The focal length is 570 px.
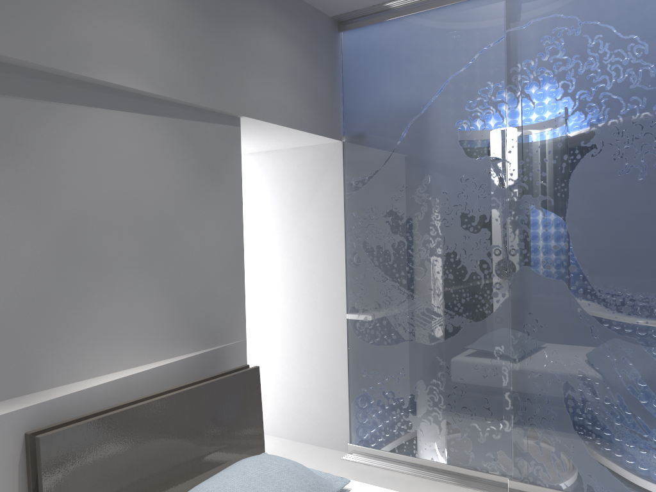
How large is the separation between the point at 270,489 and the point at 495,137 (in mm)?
2114

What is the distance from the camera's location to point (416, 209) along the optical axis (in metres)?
3.32

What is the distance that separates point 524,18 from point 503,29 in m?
0.12

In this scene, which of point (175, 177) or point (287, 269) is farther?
point (287, 269)

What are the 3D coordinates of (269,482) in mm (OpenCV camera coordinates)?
(-202, 815, 1956)

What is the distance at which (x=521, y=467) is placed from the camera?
3012mm

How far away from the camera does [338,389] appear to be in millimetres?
3685

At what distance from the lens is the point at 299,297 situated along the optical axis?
3.83 metres

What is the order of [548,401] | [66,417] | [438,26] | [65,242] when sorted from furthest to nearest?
[438,26]
[548,401]
[65,242]
[66,417]

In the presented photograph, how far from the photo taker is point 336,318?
145 inches

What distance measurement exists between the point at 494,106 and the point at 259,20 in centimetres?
131

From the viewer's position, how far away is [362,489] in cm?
220

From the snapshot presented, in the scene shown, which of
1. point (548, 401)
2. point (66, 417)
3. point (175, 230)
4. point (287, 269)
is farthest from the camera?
point (287, 269)

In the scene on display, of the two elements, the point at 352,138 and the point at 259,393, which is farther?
the point at 352,138

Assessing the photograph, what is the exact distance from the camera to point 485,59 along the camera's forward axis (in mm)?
3073

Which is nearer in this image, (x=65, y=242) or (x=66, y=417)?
(x=66, y=417)

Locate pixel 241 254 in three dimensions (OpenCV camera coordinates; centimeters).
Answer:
(-43, 4, 280)

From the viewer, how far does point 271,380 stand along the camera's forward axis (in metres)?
3.99

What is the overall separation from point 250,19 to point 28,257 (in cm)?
161

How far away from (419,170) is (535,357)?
1.20 meters

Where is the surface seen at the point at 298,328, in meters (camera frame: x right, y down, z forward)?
(-0.20, 0.56, 3.85)

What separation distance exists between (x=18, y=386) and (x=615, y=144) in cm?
272

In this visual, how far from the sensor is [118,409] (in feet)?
6.62
